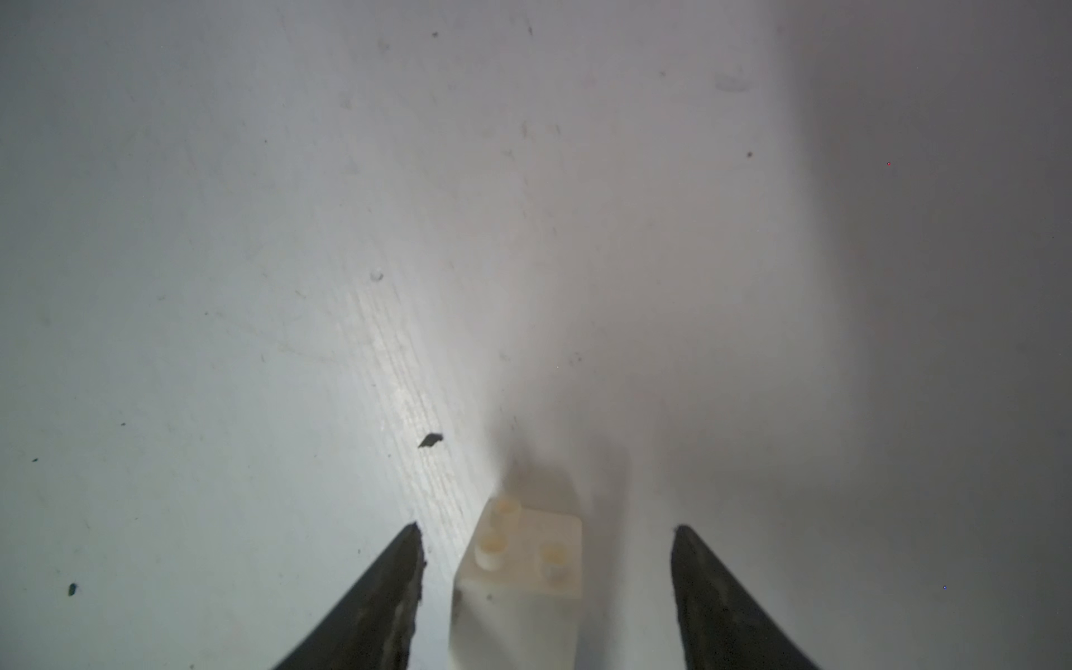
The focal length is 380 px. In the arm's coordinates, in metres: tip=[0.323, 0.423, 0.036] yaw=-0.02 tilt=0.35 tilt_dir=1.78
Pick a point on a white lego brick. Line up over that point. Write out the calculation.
White lego brick: at (508, 575)
Going straight down, the gripper lands at: (540, 547)
Offset right in the picture ≈ -0.006 m
Offset up in the picture ≈ 0.002 m
Picture right, in the arm's axes = (cos(yaw), sin(yaw)) = (cos(-0.02), sin(-0.02)) = (1.000, -0.020)
Picture up, in the arm's axes = (-sin(yaw), cos(yaw)) = (0.020, 1.000)
Move = offset right · picture right + offset up · picture up = -0.006 · (1.000, -0.020) + 0.002 · (0.020, 1.000) = (-0.006, 0.002) m
Goal = tip + move = (0.323, 0.423) + (-0.006, 0.002) = (0.317, 0.425) m
Distance to move = √((-0.006)² + 0.002²) = 0.006 m
Lined up to begin with (within 0.02 m)? 0.006 < 0.02, so yes
